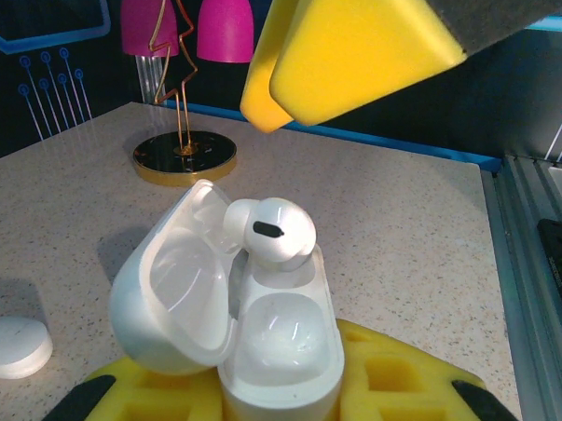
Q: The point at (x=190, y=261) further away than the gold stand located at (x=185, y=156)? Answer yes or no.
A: No
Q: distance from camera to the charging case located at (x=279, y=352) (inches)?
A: 2.4in
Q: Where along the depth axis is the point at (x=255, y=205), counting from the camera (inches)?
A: 3.3in
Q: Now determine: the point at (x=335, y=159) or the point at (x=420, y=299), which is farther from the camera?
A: The point at (x=335, y=159)
